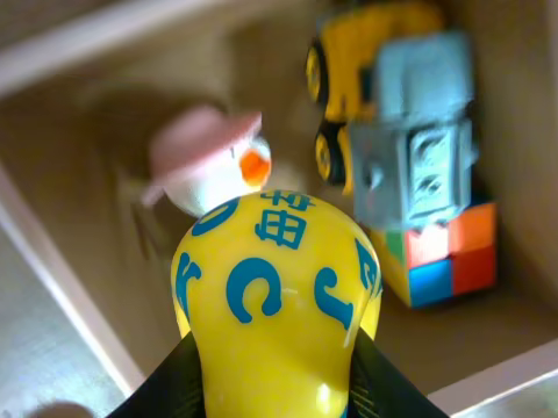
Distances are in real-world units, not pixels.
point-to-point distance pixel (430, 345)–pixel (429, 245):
2.1 inches
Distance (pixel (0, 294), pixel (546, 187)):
11.3 inches
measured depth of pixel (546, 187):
6.0 inches
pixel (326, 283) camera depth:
3.2 inches
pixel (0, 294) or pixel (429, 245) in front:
Pixel (429, 245)
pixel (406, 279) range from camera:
7.8 inches
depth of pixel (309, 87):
8.0 inches
